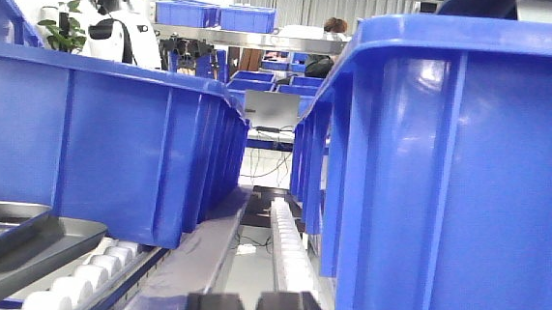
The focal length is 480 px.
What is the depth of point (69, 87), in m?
0.46
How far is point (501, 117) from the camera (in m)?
0.22
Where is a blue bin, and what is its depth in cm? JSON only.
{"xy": [108, 147], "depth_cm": 47.0}
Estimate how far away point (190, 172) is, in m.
0.48
